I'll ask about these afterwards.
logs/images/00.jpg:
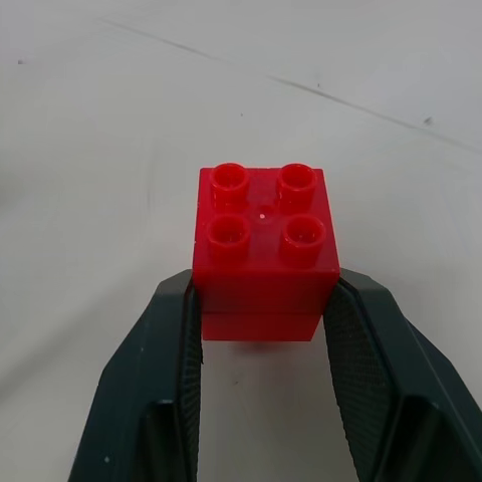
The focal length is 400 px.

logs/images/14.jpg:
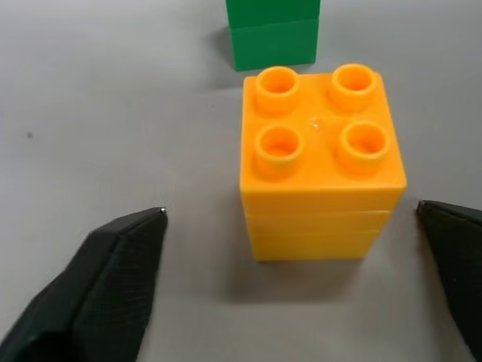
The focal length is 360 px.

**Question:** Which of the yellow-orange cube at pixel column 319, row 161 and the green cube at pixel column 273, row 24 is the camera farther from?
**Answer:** The green cube.

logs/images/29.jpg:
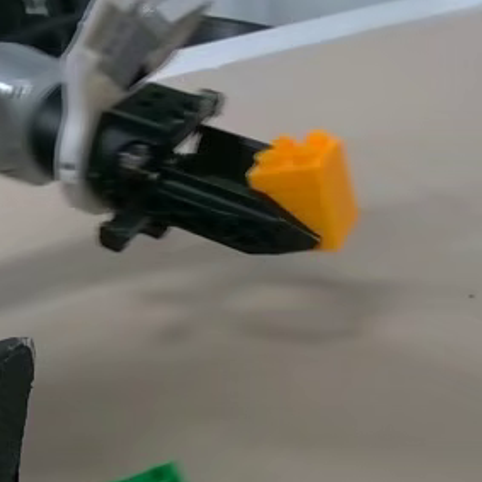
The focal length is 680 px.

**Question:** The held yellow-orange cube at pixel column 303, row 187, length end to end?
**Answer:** 1.9 in.

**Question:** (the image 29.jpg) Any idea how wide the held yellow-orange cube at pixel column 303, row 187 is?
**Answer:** 1.3 in.

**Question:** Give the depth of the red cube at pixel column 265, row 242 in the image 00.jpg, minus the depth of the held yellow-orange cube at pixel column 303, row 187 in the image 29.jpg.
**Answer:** -7.0 in.

